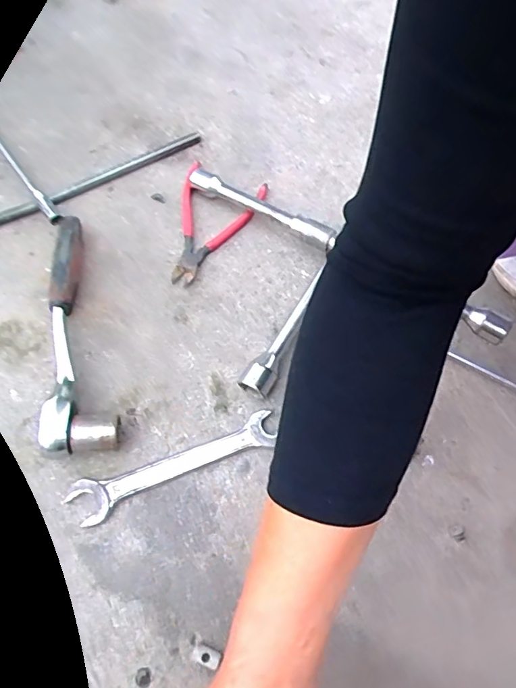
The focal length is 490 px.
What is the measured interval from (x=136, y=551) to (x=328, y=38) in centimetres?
62.8

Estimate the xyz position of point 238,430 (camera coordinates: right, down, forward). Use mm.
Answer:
(-18, 78, 440)

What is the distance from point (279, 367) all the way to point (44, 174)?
0.349 m

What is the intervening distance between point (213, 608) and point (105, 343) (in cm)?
25.3

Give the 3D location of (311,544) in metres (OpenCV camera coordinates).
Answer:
(0.029, 0.109, 0.265)

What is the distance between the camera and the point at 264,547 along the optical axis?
281 millimetres

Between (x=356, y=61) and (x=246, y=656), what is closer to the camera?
(x=246, y=656)

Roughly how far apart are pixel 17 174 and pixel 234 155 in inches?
9.20

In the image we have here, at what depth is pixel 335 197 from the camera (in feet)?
1.767

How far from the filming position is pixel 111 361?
464 millimetres

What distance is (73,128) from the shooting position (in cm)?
55.6

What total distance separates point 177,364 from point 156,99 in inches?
13.26

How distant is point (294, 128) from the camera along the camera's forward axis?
56.4cm

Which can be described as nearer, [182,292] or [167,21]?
[182,292]

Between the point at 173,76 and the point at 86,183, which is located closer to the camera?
the point at 86,183

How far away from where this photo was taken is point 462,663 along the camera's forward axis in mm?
381

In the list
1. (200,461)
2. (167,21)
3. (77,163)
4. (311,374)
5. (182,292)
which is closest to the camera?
(311,374)

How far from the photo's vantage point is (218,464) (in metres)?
0.430

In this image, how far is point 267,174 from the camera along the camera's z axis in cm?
54.4

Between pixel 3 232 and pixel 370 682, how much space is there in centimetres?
53.5

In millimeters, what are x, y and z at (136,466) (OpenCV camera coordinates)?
(-106, 108, 428)

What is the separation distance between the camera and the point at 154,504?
41.8 centimetres

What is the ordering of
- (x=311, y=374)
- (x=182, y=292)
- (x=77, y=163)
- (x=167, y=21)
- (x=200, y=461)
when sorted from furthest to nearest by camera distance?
1. (x=167, y=21)
2. (x=77, y=163)
3. (x=182, y=292)
4. (x=200, y=461)
5. (x=311, y=374)
